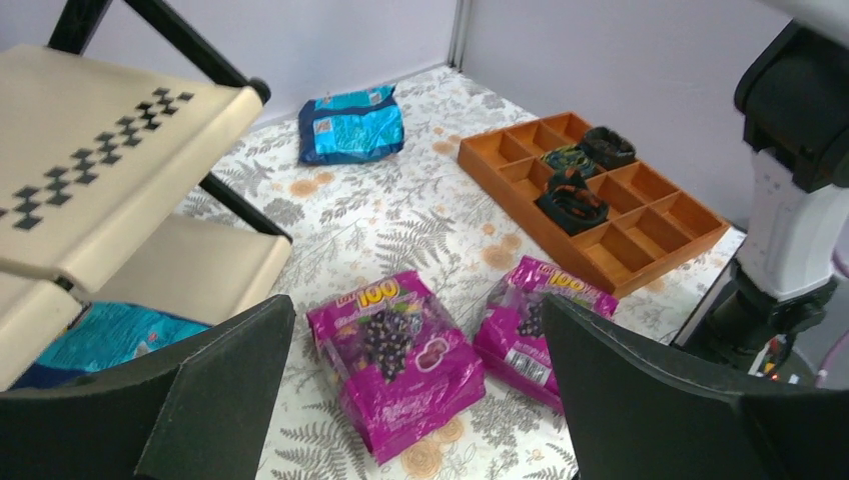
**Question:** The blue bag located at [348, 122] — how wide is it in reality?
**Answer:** 17.2 cm

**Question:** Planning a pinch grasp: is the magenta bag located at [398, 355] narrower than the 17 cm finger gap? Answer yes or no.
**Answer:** Yes

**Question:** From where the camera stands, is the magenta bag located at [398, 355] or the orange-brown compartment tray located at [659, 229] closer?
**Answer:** The magenta bag

